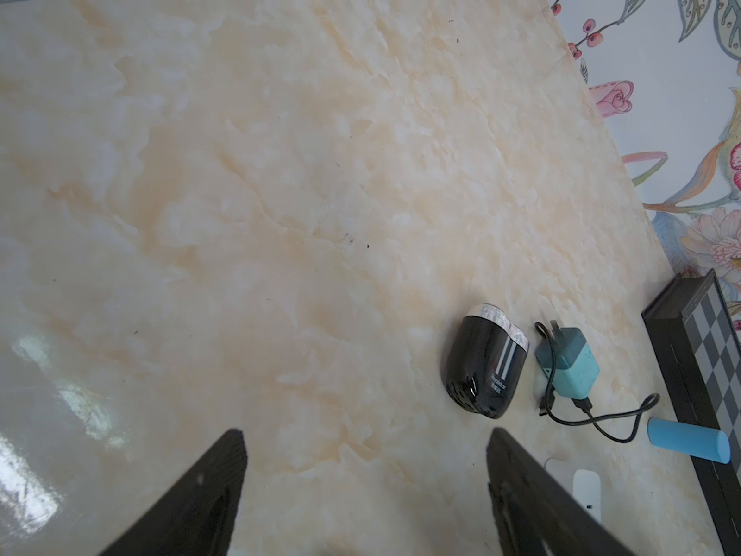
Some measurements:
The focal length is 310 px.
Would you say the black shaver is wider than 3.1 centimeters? Yep
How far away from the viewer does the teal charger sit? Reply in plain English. 26.7 centimeters.
